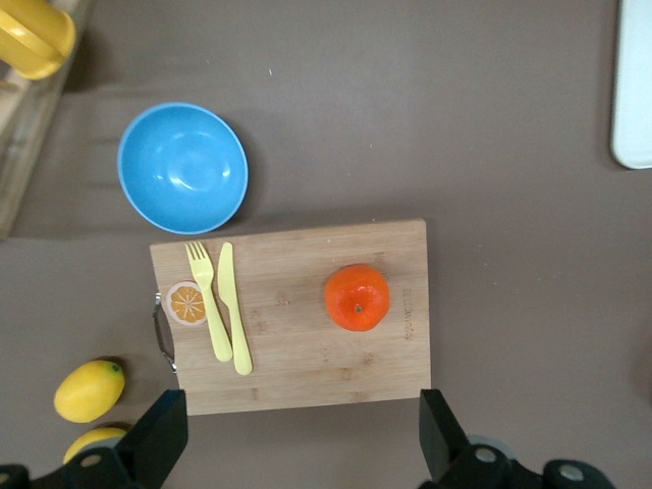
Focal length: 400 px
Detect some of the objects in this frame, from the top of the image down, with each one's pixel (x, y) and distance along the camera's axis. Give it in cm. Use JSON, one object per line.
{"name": "yellow mug", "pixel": [37, 37], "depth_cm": 34.3}
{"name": "wooden crate", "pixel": [28, 108], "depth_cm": 41.3}
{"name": "blue bowl", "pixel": [180, 166], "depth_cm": 44.7}
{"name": "yellow fork", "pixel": [201, 264], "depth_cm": 46.7}
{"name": "yellow knife", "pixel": [227, 291], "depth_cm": 47.9}
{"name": "orange slice", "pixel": [184, 302], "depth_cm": 48.1}
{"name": "wooden cutting board", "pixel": [301, 359], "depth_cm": 50.6}
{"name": "yellow lemon", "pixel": [92, 389], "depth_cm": 47.2}
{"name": "yellow lemon", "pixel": [98, 434], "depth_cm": 51.2}

